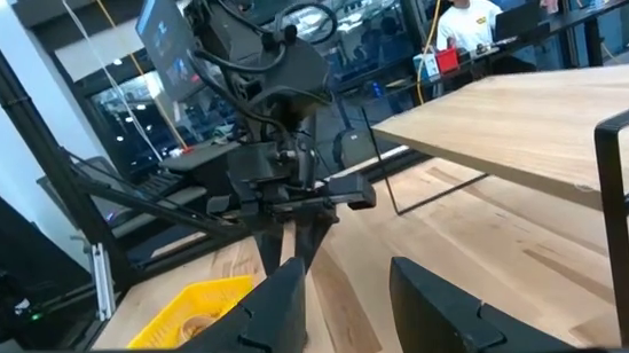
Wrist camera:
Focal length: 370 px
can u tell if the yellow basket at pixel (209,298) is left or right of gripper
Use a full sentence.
With the gripper as reference, the yellow basket at pixel (209,298) sits to the left.
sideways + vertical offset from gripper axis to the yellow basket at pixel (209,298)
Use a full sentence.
The alignment correction needed for the yellow basket at pixel (209,298) in the tool frame is 15.6 centimeters to the left and 22.4 centimeters down.
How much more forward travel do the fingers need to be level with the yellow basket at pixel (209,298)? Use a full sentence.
Ignoring sideways offset, the yellow basket at pixel (209,298) is ahead of the fingertips along the tool axis by 31.6 centimeters.
